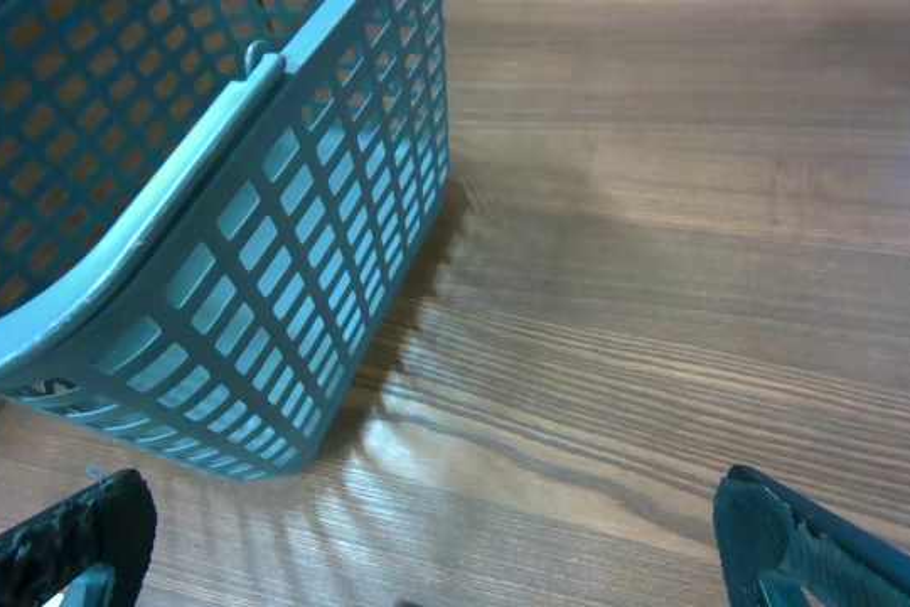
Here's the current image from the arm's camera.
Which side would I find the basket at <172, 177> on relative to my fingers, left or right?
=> left
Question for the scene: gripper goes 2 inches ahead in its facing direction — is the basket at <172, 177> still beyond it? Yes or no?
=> Yes.
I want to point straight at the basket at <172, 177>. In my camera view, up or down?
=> up
